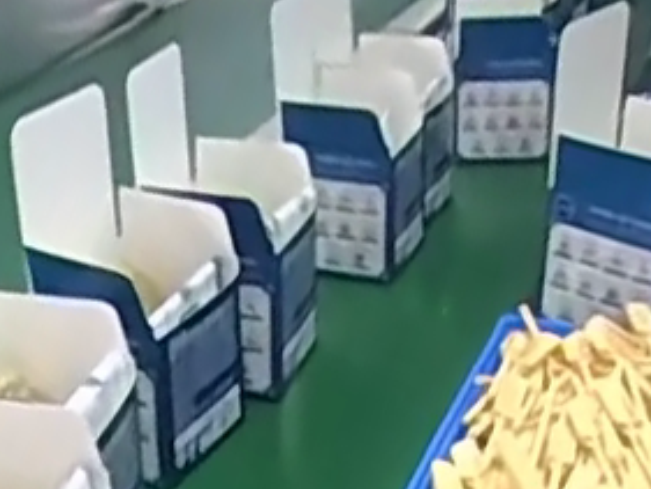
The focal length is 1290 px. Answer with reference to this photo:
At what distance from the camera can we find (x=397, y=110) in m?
0.903

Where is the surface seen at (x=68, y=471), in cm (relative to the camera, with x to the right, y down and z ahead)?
(-10.1, 8.9, 49.6)

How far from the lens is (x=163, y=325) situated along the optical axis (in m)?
0.615

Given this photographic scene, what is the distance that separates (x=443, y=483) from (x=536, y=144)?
529mm

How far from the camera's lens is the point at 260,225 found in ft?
2.232

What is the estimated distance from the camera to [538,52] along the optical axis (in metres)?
1.036

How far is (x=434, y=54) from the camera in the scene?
0.922 m

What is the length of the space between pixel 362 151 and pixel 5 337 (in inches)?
12.55

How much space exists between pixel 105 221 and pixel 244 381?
0.392 feet

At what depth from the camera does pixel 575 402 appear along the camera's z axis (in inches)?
24.41

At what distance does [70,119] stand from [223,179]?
15.8 cm

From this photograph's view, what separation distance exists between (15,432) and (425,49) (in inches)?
19.79

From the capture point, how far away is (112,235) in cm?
69.2

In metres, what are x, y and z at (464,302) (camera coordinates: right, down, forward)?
(0.103, 0.043, 0.969)

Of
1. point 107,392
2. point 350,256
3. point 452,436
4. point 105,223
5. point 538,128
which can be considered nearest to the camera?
point 107,392

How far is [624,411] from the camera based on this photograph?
0.603m

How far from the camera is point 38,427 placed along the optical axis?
0.494 meters

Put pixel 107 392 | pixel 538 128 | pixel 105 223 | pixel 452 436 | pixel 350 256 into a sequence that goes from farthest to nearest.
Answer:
pixel 538 128, pixel 350 256, pixel 105 223, pixel 452 436, pixel 107 392

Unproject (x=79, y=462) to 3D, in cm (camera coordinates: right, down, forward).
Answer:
(-9.6, 8.5, 49.4)

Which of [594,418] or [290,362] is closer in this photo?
[594,418]

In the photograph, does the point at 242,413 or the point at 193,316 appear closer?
the point at 193,316

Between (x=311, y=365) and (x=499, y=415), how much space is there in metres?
0.190
